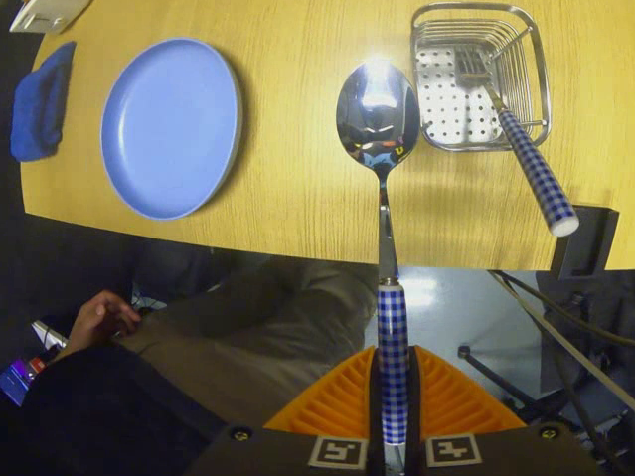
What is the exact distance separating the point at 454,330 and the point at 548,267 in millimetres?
990

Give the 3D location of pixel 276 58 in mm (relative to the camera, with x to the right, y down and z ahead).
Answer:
(-49, -190, 263)

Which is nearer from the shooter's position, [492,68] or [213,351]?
[492,68]

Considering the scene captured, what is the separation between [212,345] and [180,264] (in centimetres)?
48.5

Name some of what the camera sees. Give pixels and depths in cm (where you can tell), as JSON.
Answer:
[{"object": "blue plate", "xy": [171, 127], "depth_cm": 31.2}, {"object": "folded blue cloth", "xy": [42, 102]}, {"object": "wire cutlery holder", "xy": [480, 75]}, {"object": "spoon", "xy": [380, 152], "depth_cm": 14.6}, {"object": "fork", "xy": [514, 137], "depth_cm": 13.3}]

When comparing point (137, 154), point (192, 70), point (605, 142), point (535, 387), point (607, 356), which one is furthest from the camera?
point (535, 387)

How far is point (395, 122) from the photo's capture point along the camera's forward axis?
0.458ft

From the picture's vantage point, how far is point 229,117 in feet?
0.926

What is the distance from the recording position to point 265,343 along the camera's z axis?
1.378ft

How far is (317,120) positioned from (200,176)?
133 mm

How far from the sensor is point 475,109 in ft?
0.726

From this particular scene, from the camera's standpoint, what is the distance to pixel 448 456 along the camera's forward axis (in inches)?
2.18

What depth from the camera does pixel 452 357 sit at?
1.164m

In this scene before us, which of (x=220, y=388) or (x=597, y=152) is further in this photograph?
(x=220, y=388)

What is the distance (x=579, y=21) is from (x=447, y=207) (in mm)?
261

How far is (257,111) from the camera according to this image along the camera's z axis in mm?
286

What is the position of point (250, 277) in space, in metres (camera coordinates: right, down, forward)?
(-0.139, 0.093, 0.659)

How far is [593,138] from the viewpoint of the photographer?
20.1 centimetres
